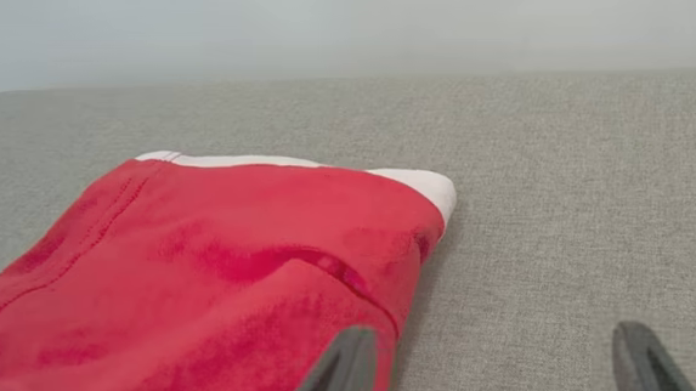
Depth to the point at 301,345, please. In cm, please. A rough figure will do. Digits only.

19

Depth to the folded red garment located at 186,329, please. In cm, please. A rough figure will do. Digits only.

20

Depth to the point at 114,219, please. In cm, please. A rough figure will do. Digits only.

27

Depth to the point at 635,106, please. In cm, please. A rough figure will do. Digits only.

30

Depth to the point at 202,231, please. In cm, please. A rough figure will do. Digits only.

24

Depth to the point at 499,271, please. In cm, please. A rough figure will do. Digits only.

24

